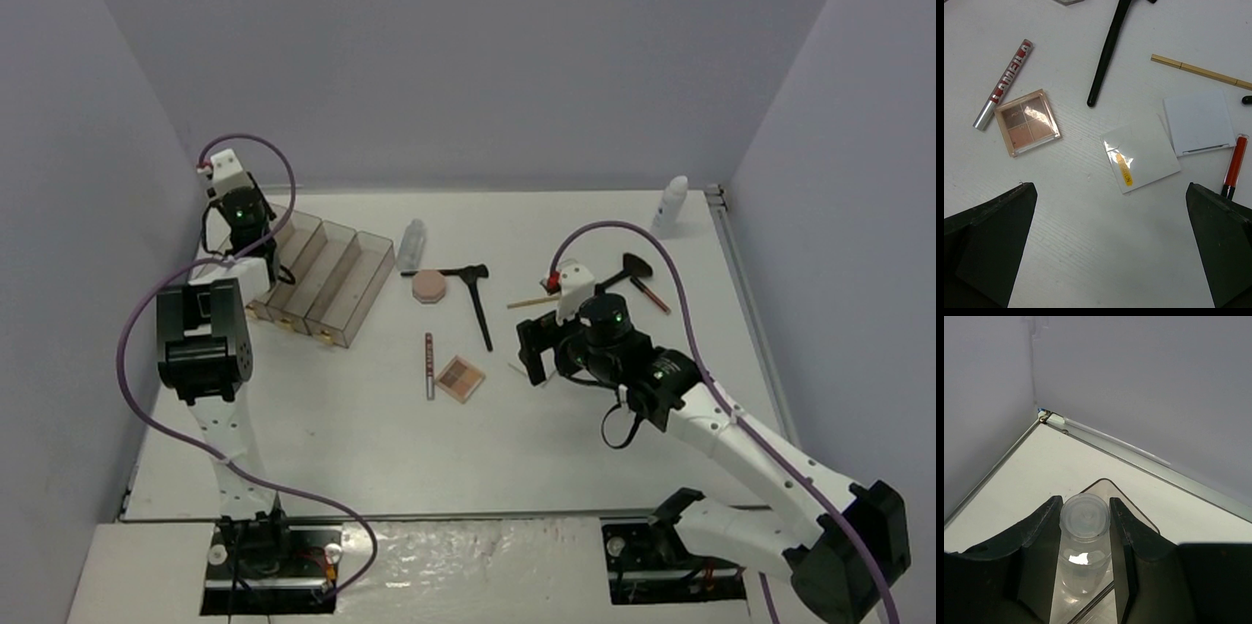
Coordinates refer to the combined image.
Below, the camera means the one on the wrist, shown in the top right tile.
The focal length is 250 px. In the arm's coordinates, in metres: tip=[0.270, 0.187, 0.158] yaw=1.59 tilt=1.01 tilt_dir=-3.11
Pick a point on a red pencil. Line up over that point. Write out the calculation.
Red pencil: pixel (1234, 165)
Spot straight below the gripper: (1114, 190)
Offset right in the picture: about 0.143 m
Offset up in the picture: about 0.028 m
Picture right, in the arm's axes = (cos(yaw), sin(yaw)) = (cos(1.59), sin(1.59)) = (-0.019, 1.000)
Picture up, in the arm's axes = (-sin(yaw), cos(yaw)) = (-1.000, -0.019)
Move = offset right * picture right + offset up * picture up = 0.143 * (-0.019, 1.000) + 0.028 * (-1.000, -0.019) = (-0.031, 0.142) m
New position = tip + move = (0.270, 0.187) + (-0.031, 0.142) = (0.239, 0.329) m
Distance to move = sqrt((-0.031)^2 + 0.142^2) = 0.145 m
Already lined up (within 0.02 m)? 0.145 >= 0.02, so no
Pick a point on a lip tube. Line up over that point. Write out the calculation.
Lip tube: pixel (1004, 84)
Spot straight below the gripper: (1114, 190)
Offset right in the picture: about -0.139 m
Offset up in the picture: about 0.133 m
Picture right, in the arm's axes = (cos(yaw), sin(yaw)) = (cos(1.59), sin(1.59)) = (-0.019, 1.000)
Picture up, in the arm's axes = (-sin(yaw), cos(yaw)) = (-1.000, -0.019)
Move = offset right * picture right + offset up * picture up = -0.139 * (-0.019, 1.000) + 0.133 * (-1.000, -0.019) = (-0.130, -0.142) m
New position = tip + move = (0.270, 0.187) + (-0.130, -0.142) = (0.140, 0.045) m
Distance to move = sqrt((-0.130)^2 + (-0.142)^2) = 0.193 m
Already lined up (within 0.02 m)? 0.193 >= 0.02, so no
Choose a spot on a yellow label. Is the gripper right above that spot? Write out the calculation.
Yellow label: pixel (1125, 170)
Spot straight below the gripper: (1114, 190)
Offset right in the picture: about 0.012 m
Offset up in the picture: about 0.024 m
Picture right, in the arm's axes = (cos(yaw), sin(yaw)) = (cos(1.59), sin(1.59)) = (-0.019, 1.000)
Picture up, in the arm's axes = (-sin(yaw), cos(yaw)) = (-1.000, -0.019)
Move = offset right * picture right + offset up * picture up = 0.012 * (-0.019, 1.000) + 0.024 * (-1.000, -0.019) = (-0.024, 0.012) m
New position = tip + move = (0.270, 0.187) + (-0.024, 0.012) = (0.246, 0.199) m
Distance to move = sqrt((-0.024)^2 + 0.012^2) = 0.027 m
Lined up (within 0.02 m)? 0.027 >= 0.02, so no
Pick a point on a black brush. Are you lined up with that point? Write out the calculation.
Black brush: pixel (1108, 51)
Spot straight below the gripper: (1114, 190)
Offset right in the picture: about -0.007 m
Offset up in the picture: about 0.174 m
Picture right, in the arm's axes = (cos(yaw), sin(yaw)) = (cos(1.59), sin(1.59)) = (-0.019, 1.000)
Picture up, in the arm's axes = (-sin(yaw), cos(yaw)) = (-1.000, -0.019)
Move = offset right * picture right + offset up * picture up = -0.007 * (-0.019, 1.000) + 0.174 * (-1.000, -0.019) = (-0.174, -0.010) m
New position = tip + move = (0.270, 0.187) + (-0.174, -0.010) = (0.096, 0.177) m
Distance to move = sqrt((-0.174)^2 + (-0.010)^2) = 0.174 m
Lined up (within 0.02 m)? 0.174 >= 0.02, so no
